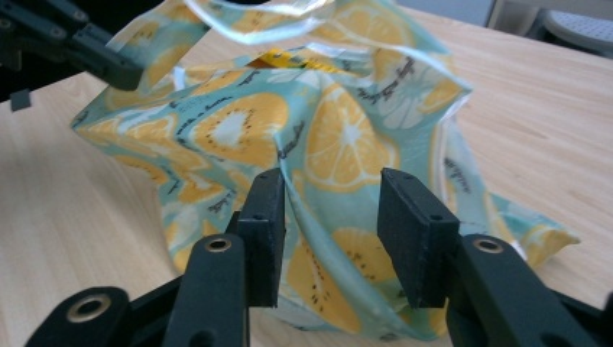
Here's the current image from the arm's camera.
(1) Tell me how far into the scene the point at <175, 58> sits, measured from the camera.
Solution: ~208 millimetres.
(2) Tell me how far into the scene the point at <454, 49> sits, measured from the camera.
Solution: ~403 millimetres.
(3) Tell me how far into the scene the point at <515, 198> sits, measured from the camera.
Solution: ~239 millimetres.
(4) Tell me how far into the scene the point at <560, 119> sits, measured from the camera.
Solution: ~299 millimetres.
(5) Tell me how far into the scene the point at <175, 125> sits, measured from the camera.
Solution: ~169 millimetres.
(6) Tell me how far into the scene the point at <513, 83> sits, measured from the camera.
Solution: ~345 millimetres.
